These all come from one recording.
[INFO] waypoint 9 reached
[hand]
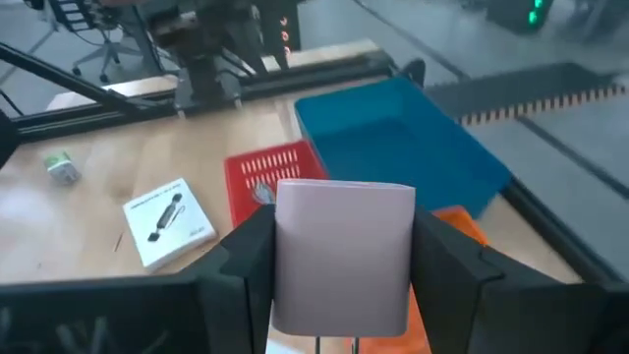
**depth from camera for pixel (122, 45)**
282.1 cm

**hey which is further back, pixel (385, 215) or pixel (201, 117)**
pixel (201, 117)

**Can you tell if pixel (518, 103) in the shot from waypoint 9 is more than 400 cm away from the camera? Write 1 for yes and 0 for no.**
0

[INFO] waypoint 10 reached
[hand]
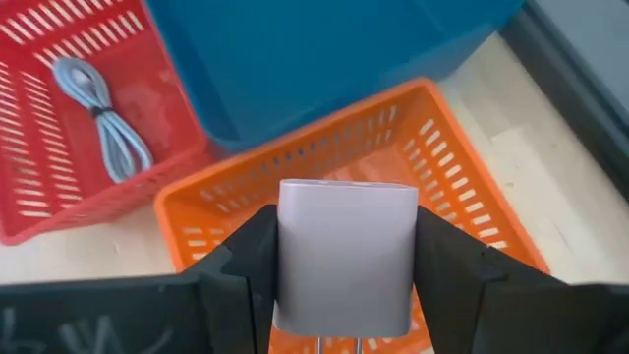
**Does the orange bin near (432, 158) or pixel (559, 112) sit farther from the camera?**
pixel (559, 112)

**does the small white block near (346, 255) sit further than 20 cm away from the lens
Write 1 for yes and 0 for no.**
0

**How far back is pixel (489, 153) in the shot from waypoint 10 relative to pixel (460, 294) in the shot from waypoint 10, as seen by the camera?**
14.4 cm

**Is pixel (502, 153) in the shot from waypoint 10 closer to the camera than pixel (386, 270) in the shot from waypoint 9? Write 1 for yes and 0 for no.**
0

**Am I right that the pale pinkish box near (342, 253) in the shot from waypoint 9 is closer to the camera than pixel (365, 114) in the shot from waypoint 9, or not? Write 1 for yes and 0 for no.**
1

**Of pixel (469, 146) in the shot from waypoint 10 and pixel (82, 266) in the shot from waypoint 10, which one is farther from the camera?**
pixel (82, 266) in the shot from waypoint 10

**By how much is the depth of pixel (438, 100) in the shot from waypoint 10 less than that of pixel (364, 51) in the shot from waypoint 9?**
56.7 cm

